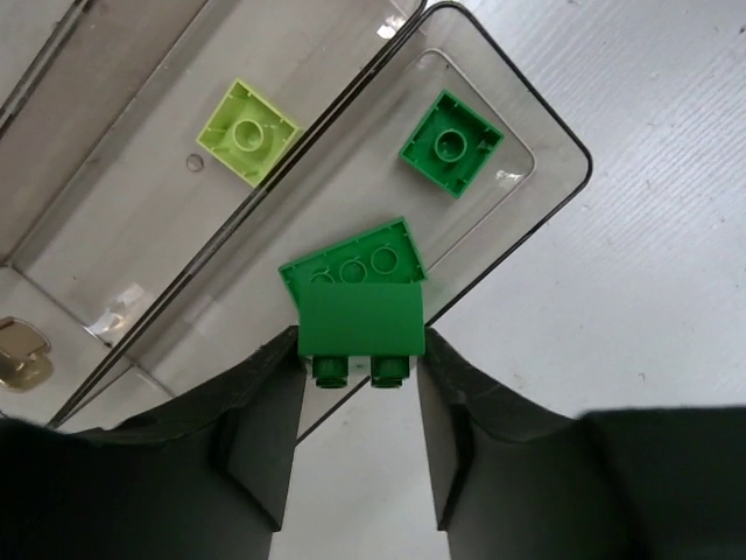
The lime brick at (248, 131) lies roughly 10 cm from the fingertips.
The image puts the dark green lego at a depth of 11 cm.
The axial distance from the jaws to the green three-stud brick at (354, 260) is 6 cm.
